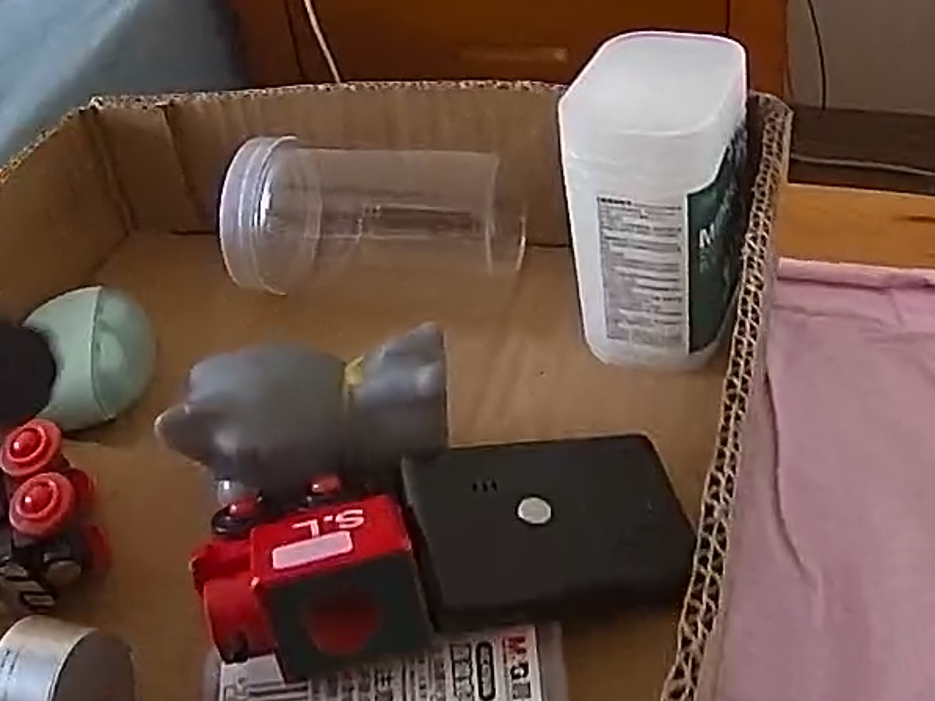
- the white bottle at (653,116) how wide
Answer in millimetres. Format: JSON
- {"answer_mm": 49}
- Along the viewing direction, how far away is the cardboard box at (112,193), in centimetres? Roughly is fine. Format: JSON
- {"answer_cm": 41}
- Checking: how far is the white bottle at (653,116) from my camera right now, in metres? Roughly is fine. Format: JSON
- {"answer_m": 0.30}
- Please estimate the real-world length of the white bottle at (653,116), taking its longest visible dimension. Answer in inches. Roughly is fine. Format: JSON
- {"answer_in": 4}
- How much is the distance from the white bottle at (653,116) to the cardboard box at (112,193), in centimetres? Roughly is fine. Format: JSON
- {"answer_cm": 23}
